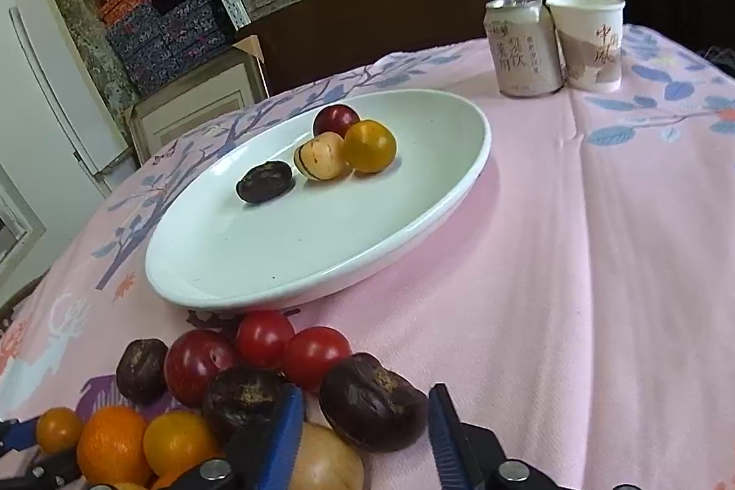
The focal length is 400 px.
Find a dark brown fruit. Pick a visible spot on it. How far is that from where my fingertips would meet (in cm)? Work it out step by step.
Where the fingertips would meet: pixel (369, 404), depth ≈ 12.9 cm
Dark brown fruit: pixel (372, 410), depth ≈ 12.5 cm
Ahead = object depth - fingertip depth = 12.5 - 12.9 = -0.4 cm
Right of the fingertips ≈ 0.1 cm
Down from the fingertips ≈ 0.1 cm
Distance = √(ahead² + right² + down²) = √((-0.4)² + 0.1² + 0.1²) = 0.4 cm
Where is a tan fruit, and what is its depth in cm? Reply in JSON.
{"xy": [322, 478], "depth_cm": 11.4}
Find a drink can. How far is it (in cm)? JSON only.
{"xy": [523, 47], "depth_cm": 27.5}
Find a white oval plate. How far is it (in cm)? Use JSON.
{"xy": [209, 268], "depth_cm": 26.3}
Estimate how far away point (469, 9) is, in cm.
84.0
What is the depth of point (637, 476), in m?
0.10
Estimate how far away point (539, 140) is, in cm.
25.2
